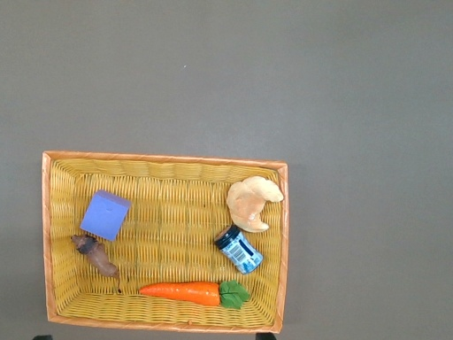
### Looking at the gripper camera image, is the yellow basket at x=178, y=212 wider than 810 mm? Answer yes or no.
No

### Relative position in the image: is the yellow basket at x=178, y=212 right or left of the purple-blue block at x=107, y=212?
right

